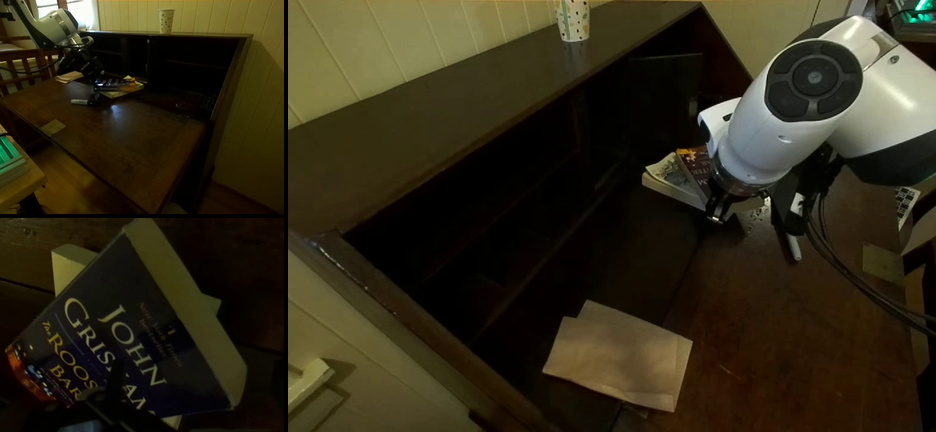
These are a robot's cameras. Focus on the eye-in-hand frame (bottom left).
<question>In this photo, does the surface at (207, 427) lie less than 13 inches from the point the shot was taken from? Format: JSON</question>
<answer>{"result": true}</answer>
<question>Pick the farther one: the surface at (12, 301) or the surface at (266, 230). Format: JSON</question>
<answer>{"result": "surface at (12, 301)"}</answer>
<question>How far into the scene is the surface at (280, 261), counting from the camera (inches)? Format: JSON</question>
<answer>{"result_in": 6.1}</answer>
